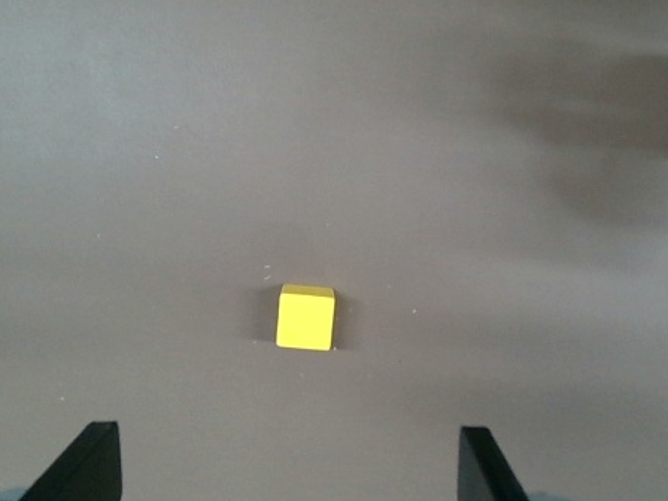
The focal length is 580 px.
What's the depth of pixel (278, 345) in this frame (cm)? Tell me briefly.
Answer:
Relative to the camera, pixel (278, 345) sits at a depth of 58.0 cm.
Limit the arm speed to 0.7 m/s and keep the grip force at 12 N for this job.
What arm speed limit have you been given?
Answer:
0.7 m/s
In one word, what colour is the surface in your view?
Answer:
Grey
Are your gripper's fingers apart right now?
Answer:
Yes, the two fingers are spread apart.
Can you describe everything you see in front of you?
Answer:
I see a plain grey-brown surface with a few tiny light specks and some soft shadows. A single yellow block sits on it, beyond my gripper. The two dark fingers of my gripper show at the bottom edge of the view.
